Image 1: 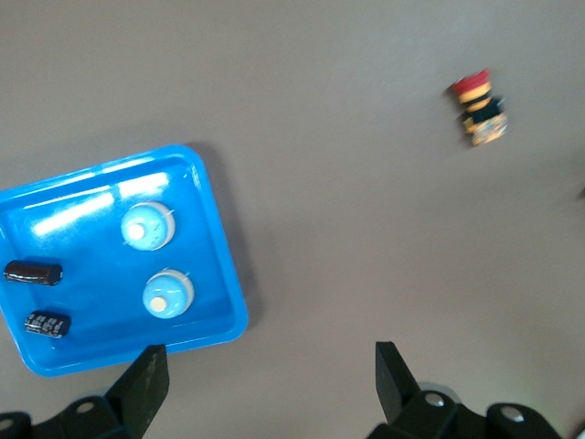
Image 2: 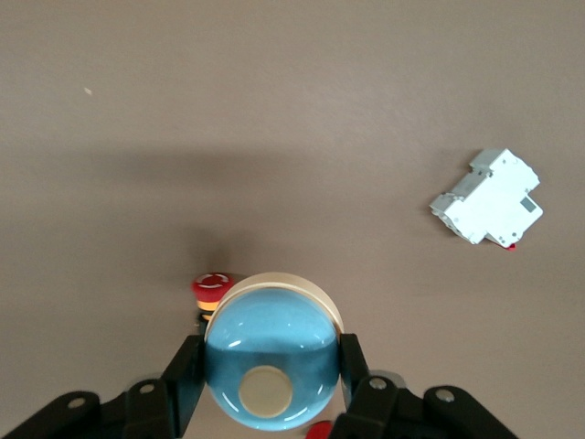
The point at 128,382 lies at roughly 0.37 m from the camera.
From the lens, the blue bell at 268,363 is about 0.13 m away.
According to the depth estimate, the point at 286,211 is 0.34 m from the camera.
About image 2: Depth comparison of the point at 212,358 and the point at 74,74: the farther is the point at 74,74.
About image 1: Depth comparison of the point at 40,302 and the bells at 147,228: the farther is the point at 40,302.
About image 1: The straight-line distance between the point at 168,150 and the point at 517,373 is 0.55 m.
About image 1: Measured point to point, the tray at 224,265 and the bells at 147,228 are 0.10 m apart.
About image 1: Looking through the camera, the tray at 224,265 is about 0.45 m away.
